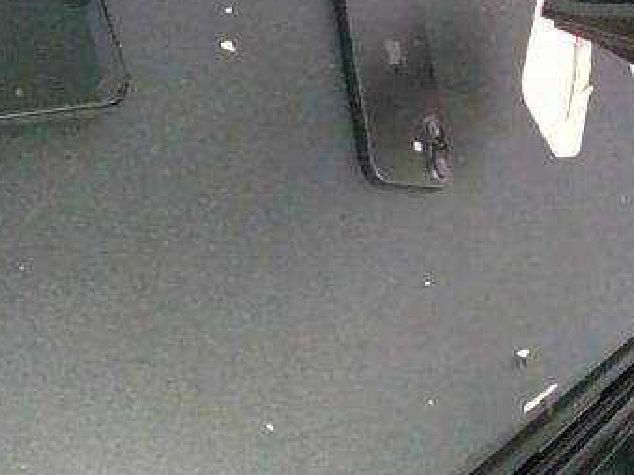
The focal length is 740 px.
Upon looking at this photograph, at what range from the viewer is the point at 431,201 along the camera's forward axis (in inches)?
15.87

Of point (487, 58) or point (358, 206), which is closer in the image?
point (358, 206)

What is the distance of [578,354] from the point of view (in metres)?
0.49

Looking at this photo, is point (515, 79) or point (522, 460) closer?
point (522, 460)

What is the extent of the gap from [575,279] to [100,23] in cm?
37.2

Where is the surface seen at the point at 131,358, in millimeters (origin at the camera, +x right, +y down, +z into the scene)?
(-64, 42, 255)

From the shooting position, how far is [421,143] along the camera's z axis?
0.39 metres

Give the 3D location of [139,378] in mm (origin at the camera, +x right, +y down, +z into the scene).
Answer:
(-61, 49, 256)

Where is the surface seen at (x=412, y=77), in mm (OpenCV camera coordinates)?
(52, -88, 402)

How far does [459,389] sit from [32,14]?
0.27 meters

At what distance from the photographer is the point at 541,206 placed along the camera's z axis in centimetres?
49.5

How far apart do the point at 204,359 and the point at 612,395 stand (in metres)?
0.36

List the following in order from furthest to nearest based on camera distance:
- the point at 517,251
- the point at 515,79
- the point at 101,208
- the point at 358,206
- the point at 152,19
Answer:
the point at 515,79 → the point at 517,251 → the point at 358,206 → the point at 152,19 → the point at 101,208

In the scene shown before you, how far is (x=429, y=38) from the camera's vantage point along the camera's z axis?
0.43 m

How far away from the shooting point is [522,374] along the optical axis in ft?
1.43

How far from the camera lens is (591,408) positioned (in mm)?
504

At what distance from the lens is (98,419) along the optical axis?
0.795 ft

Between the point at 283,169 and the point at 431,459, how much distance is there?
0.16 m

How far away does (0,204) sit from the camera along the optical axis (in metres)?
0.23

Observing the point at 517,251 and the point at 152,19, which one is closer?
the point at 152,19

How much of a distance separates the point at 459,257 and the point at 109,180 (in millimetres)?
217

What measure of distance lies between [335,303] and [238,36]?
127 millimetres

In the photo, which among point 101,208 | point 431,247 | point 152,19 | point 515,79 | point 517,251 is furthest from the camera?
point 515,79
